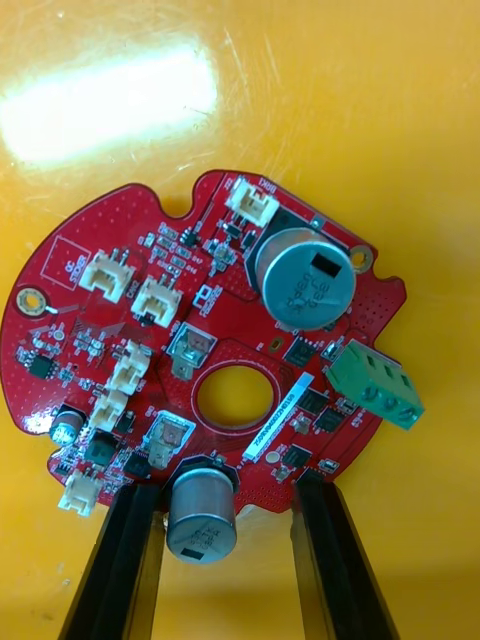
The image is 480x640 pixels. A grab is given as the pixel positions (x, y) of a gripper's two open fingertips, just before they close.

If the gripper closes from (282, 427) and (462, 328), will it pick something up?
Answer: Yes

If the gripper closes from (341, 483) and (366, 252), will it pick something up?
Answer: No

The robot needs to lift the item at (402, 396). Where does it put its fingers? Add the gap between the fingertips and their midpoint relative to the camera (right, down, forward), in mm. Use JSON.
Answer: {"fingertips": [[334, 432], [413, 318]], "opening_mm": 32, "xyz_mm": [32, 15, 88]}

